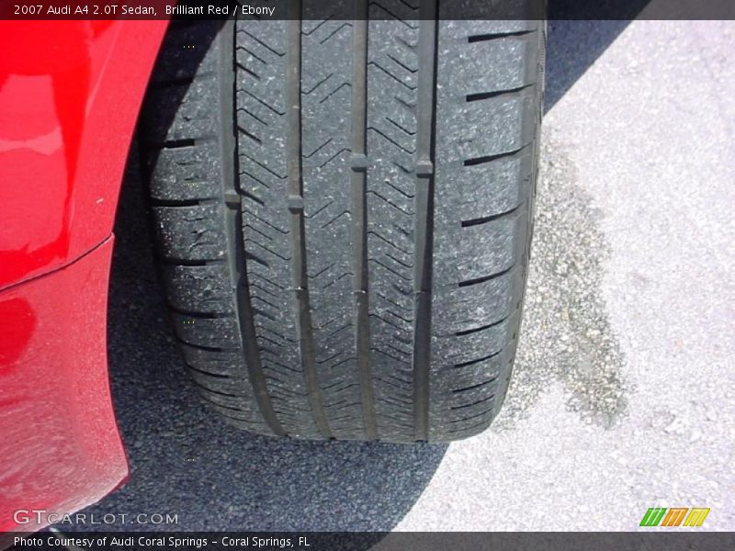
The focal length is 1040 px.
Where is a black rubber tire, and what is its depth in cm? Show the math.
Position in the image: (347, 217)
Endpoints: (318, 0), (358, 437)
Size in pixels = sqrt((358 - 318)**2 + (437 - 0)**2) = 439 px
Actual size ~ 26.0 cm
Distance from the camera = focal length * actual size / size in pixels = 1040 * 26.0 / 439 = 61.6 cm
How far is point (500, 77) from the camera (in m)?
0.587
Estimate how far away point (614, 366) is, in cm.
91.5
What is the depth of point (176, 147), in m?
0.605
